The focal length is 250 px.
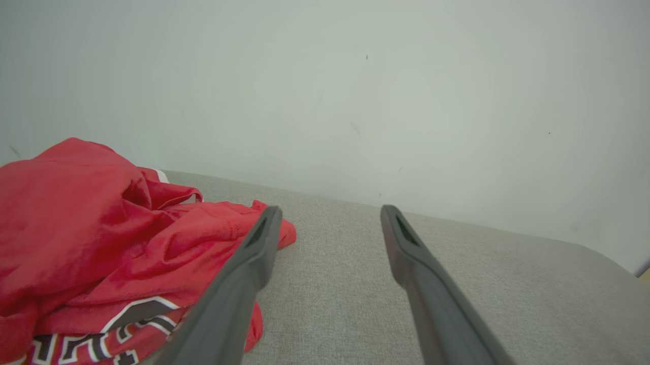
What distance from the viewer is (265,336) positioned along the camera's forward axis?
0.191 meters

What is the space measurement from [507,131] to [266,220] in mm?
747

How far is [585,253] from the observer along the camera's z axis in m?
0.462

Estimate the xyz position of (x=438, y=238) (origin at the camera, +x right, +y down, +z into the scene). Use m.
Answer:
(0.174, 0.094, 0.376)

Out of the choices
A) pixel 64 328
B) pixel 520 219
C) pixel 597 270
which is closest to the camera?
pixel 64 328

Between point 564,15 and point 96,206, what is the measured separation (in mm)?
868

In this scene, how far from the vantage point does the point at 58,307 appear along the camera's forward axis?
0.455 ft

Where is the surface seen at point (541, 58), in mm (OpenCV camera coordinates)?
(513, -277, 562)

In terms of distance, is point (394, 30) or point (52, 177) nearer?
point (52, 177)

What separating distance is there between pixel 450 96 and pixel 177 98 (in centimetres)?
62.9

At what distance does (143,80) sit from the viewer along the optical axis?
54.0 cm

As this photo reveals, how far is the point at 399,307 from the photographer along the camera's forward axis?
0.236 metres

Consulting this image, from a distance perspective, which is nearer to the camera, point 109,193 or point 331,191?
point 109,193

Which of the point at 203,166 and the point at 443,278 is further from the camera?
the point at 203,166

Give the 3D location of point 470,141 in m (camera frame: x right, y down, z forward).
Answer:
(0.383, -0.091, 0.643)

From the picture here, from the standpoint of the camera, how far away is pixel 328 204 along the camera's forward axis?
404 millimetres

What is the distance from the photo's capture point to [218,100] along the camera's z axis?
0.568 metres

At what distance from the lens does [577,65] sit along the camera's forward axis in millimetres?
570

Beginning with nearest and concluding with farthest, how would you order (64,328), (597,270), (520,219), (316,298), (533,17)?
(64,328) → (316,298) → (597,270) → (533,17) → (520,219)

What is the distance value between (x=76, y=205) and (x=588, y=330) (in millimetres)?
499

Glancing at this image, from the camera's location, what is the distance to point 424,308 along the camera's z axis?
6.3 centimetres

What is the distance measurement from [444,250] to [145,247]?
343 mm

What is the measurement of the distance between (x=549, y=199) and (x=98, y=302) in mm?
1021
